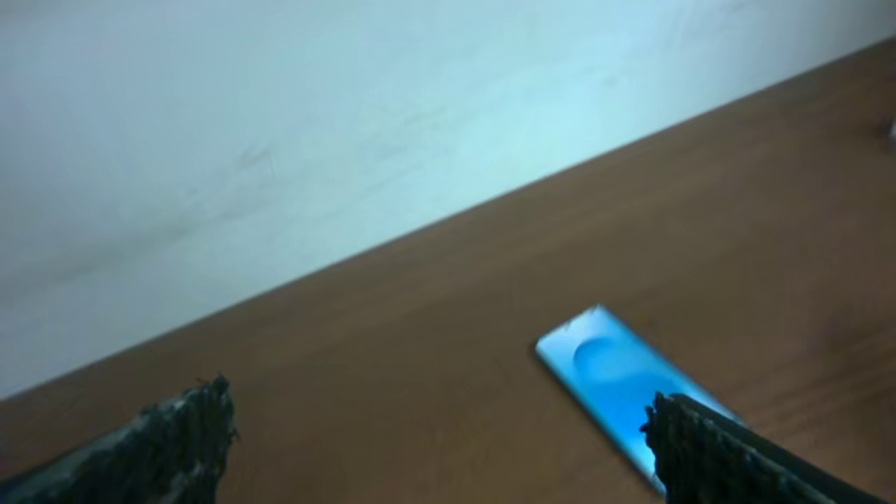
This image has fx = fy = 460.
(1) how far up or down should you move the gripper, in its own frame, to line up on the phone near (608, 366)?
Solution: down 17.6 cm
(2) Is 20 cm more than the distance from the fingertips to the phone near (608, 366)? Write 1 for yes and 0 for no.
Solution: 0
